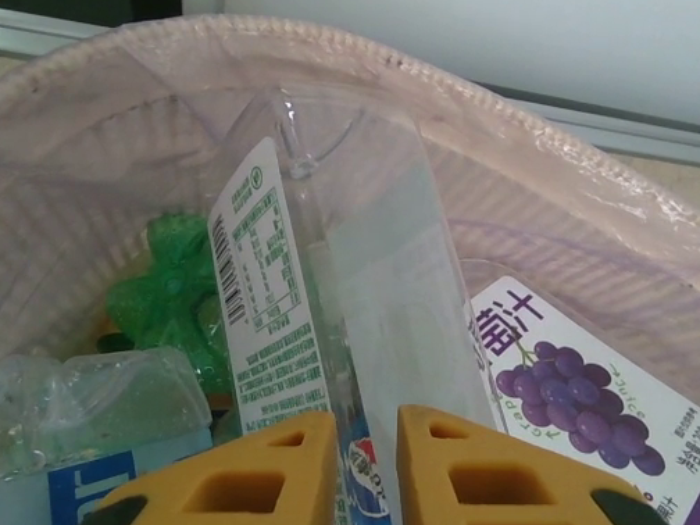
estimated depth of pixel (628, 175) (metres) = 0.140
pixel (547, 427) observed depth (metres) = 0.141
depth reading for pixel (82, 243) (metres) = 0.151
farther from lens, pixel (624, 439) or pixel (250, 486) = pixel (624, 439)
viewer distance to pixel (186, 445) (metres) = 0.123
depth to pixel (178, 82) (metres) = 0.125
